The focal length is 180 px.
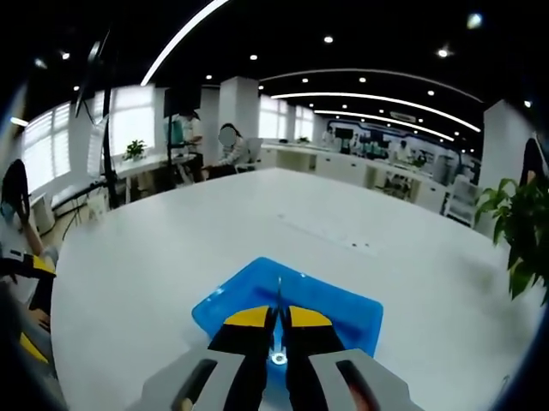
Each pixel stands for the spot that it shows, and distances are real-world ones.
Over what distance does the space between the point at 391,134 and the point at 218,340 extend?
6361 millimetres

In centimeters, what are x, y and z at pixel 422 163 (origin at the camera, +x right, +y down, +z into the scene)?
(391.8, -152.9, 353.7)

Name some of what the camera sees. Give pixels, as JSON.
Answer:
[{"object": "tweezers", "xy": [280, 294]}]

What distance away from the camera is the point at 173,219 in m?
0.421

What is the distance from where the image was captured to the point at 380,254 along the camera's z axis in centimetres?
33.1

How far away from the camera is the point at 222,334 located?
65 mm

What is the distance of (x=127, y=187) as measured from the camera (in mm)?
1407

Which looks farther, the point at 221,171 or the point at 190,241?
the point at 221,171

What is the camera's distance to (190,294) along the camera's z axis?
222 millimetres

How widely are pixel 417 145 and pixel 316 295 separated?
6282mm

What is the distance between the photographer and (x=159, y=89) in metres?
2.855

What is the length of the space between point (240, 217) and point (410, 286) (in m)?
0.407

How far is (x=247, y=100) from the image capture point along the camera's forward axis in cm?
355.9

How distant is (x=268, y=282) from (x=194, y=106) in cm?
176.2

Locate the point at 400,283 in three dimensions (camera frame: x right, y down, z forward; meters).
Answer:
(0.216, 0.112, 0.250)

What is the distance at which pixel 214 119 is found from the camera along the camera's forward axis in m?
4.148

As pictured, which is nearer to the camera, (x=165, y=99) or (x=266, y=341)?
(x=266, y=341)
